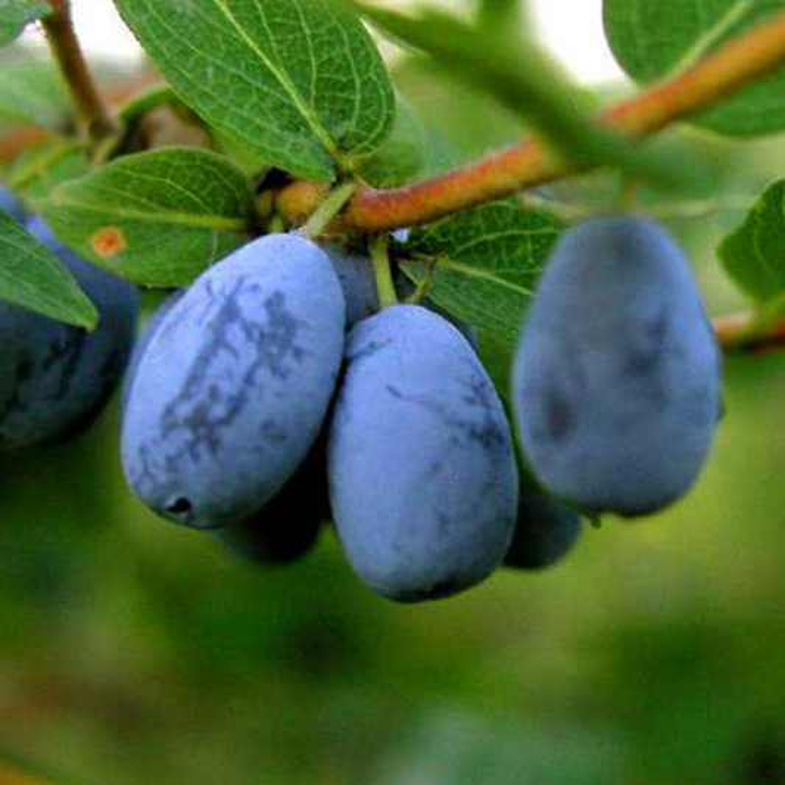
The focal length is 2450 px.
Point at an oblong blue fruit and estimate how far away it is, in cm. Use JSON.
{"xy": [616, 371], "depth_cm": 15.3}
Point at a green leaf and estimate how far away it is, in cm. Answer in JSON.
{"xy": [155, 214], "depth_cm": 19.3}
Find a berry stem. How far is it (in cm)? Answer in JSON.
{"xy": [383, 271], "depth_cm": 18.3}
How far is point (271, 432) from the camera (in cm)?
16.9
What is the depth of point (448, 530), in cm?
17.2
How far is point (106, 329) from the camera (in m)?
0.205
